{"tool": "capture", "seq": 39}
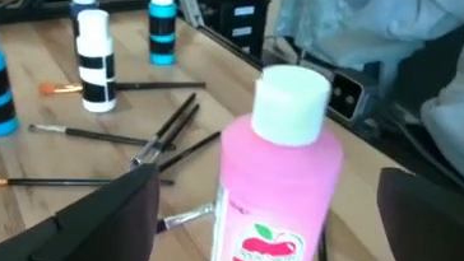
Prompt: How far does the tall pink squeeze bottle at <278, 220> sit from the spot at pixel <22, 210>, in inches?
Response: 9.0 in

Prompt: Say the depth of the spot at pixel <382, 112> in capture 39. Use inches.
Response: 16.9 in

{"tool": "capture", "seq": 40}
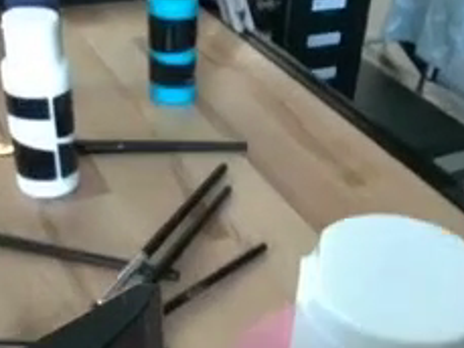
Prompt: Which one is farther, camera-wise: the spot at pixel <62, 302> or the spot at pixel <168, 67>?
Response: The spot at pixel <168, 67>

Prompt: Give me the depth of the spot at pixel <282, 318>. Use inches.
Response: 4.6 in

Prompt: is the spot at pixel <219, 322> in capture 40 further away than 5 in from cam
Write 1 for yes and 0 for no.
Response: 1

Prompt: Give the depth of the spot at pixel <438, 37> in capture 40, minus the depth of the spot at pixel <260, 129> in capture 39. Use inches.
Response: 88.3 in

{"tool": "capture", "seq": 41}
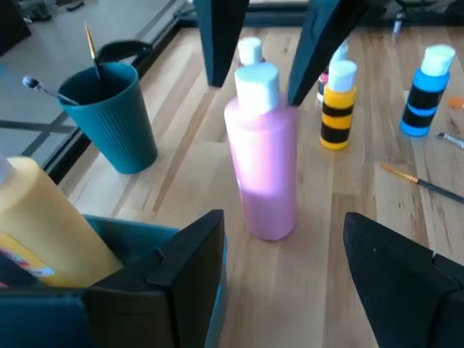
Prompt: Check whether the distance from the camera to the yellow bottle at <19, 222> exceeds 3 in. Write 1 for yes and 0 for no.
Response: 1

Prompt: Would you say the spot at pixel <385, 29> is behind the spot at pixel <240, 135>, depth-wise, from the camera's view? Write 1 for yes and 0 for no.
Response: 1

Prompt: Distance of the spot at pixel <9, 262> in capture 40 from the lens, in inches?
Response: 13.1 in

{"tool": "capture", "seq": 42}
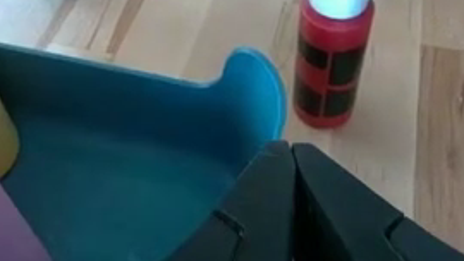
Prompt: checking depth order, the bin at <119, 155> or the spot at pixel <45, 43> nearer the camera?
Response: The bin at <119, 155>

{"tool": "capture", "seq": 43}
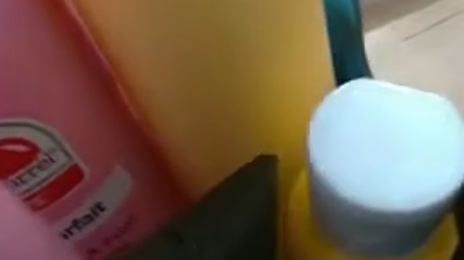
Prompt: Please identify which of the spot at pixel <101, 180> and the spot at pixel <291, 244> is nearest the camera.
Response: The spot at pixel <291, 244>

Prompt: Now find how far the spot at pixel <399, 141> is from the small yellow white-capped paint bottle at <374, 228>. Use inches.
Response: 0.5 in

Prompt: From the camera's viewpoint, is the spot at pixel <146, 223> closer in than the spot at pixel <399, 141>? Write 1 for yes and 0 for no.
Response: 0

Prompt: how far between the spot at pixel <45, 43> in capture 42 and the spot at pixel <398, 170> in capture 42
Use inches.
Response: 8.7 in

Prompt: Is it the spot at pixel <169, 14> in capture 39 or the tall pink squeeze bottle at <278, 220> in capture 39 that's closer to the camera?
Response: The tall pink squeeze bottle at <278, 220> in capture 39

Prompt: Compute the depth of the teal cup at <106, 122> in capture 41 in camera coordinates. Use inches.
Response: 12.5 in

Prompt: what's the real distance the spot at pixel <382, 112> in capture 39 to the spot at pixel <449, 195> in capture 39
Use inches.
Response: 14.3 in

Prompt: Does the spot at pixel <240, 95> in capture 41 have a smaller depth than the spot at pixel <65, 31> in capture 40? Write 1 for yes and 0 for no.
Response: 1

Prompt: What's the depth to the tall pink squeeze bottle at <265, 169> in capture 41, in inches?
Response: 8.7 in

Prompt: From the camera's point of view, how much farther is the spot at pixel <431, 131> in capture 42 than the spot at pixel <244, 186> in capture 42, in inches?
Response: 8.3 in

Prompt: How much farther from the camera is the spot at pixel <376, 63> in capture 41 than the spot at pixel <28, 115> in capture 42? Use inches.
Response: 6.8 in

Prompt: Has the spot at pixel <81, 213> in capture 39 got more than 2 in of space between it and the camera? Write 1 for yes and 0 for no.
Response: 1

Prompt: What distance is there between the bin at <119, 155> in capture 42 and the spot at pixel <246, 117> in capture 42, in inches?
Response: 3.2 in

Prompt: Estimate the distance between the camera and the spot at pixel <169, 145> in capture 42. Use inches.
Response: 11.2 in

